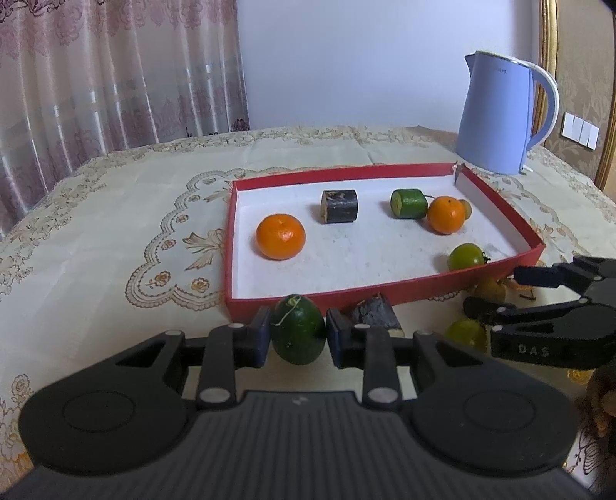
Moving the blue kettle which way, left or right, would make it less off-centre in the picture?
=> left
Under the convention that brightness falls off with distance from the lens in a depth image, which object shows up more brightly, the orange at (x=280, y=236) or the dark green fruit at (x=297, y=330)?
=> the dark green fruit
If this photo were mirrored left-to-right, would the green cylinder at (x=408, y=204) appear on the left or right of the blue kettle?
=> right
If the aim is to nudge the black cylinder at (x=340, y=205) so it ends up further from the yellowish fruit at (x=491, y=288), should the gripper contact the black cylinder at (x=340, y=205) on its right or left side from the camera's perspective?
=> right
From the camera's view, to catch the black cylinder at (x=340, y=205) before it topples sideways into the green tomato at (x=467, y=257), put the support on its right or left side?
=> right
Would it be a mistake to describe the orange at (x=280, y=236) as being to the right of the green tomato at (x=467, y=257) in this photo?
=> yes
